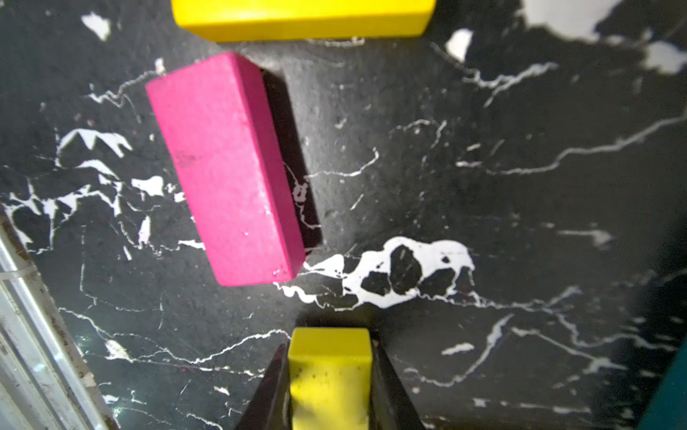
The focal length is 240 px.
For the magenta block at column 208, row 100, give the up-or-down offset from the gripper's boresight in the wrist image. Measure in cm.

9 cm up.

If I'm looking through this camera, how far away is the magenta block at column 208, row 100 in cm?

6 cm.

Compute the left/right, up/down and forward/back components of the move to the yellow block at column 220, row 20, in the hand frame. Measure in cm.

3 cm left, 10 cm up, 1 cm forward.

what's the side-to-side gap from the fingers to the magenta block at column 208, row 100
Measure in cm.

3 cm left.

